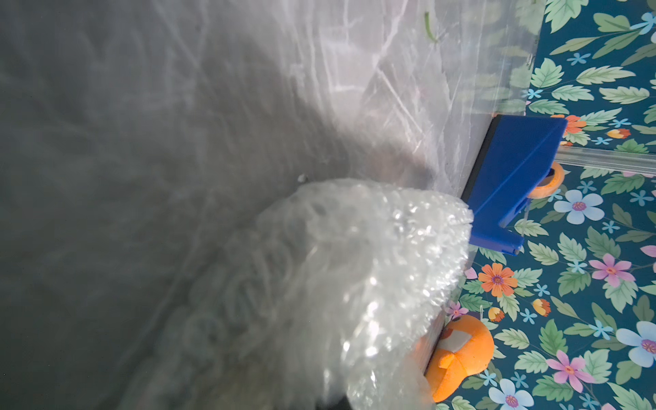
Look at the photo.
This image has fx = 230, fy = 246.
Roughly how far is the blue tape dispenser located at [511, 178] from the orange whale toy located at [458, 354] in the actual scene?
Answer:
408 millimetres
Tell me if the surface at [322, 121] is nearer to the camera than 130 millimetres. Return a boolean.
Answer:
true
From this vantage point, how far off is the orange whale toy located at [458, 354]?
Answer:
489 millimetres
How far off is the blue tape dispenser located at [511, 178] from whoever took this picture?
Answer:
261 millimetres
Can you see whether the surface at [334, 127] or the surface at [497, 109] is farther from the camera?
Answer:
the surface at [497, 109]
Which is further into the scene, the surface at [424, 24] or the surface at [558, 65]?
Answer:
the surface at [558, 65]
